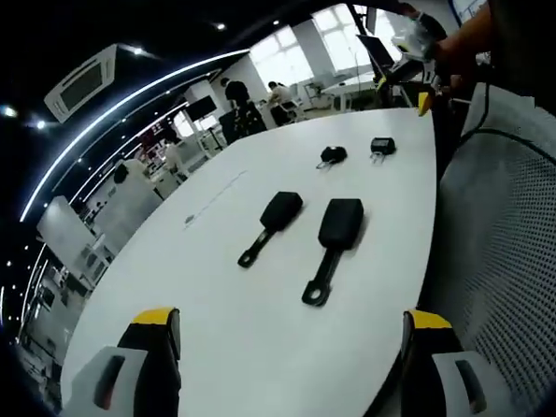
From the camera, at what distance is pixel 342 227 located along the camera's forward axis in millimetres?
242

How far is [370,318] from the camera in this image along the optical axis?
0.527 feet

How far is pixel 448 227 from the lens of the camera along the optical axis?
0.608 feet

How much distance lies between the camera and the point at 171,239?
51.6 cm

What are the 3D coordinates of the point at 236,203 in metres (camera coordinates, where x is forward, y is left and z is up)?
(0.494, 0.104, 0.013)

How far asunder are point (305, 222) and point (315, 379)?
0.772ft

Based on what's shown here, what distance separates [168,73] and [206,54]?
111.6 centimetres

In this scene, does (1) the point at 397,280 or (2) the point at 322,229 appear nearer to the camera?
(1) the point at 397,280

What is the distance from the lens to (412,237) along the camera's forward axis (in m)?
0.204

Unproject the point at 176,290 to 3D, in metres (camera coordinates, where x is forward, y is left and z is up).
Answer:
(0.331, 0.205, -0.159)

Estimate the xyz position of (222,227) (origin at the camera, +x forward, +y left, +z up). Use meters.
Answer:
(0.430, 0.124, -0.042)

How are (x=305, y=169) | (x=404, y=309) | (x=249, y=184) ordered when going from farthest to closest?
(x=249, y=184), (x=305, y=169), (x=404, y=309)

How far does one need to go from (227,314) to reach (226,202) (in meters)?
0.335

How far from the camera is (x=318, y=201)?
0.350 metres

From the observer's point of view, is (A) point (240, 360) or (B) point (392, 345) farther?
(A) point (240, 360)

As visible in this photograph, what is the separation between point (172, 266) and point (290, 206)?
31.0 cm

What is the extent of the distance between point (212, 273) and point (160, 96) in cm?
645.8

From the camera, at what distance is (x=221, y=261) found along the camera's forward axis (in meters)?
0.339

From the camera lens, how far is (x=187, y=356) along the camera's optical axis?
20.4cm

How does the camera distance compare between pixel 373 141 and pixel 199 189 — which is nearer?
pixel 373 141

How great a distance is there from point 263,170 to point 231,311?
0.424 m

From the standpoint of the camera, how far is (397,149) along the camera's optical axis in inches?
14.51

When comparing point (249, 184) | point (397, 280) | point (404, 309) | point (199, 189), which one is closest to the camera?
point (404, 309)
